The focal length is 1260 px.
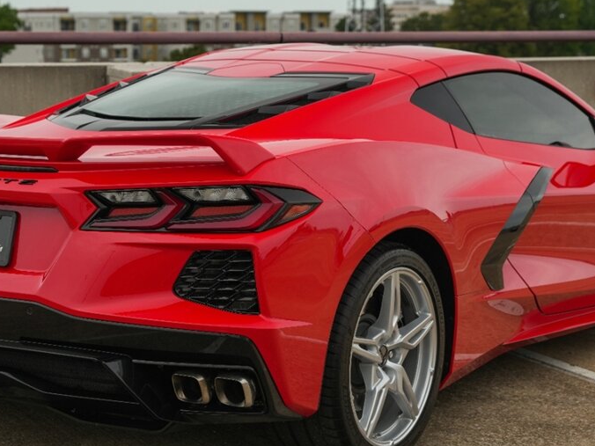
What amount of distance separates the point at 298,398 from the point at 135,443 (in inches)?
36.6

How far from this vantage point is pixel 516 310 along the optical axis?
5018 millimetres

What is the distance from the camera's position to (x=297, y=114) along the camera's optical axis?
4.32 meters

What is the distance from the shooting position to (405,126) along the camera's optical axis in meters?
4.56

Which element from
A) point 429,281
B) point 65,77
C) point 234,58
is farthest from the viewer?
point 65,77

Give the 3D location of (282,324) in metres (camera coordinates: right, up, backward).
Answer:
(-0.05, -0.30, -3.71)

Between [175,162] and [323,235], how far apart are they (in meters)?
0.52

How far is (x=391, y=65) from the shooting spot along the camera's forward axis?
4.85m

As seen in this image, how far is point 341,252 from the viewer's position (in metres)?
3.91

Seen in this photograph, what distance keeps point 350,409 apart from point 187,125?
1138 mm

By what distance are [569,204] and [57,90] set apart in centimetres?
524

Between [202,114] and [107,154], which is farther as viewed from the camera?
[202,114]

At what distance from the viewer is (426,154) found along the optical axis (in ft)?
14.9

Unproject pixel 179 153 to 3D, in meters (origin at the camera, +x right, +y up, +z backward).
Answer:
(-0.35, 0.21, -3.73)

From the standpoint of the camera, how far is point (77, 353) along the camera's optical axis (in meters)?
3.72

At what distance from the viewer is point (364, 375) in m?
4.23

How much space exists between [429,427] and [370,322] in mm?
719

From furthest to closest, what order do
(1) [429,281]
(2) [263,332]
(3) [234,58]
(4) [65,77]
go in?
(4) [65,77] > (3) [234,58] > (1) [429,281] > (2) [263,332]

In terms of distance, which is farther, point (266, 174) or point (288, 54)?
point (288, 54)

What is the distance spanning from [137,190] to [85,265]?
268 millimetres

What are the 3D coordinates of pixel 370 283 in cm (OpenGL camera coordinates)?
(23, -20, -405)

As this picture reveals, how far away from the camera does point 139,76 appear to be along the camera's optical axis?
534 centimetres

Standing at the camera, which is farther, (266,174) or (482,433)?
(482,433)
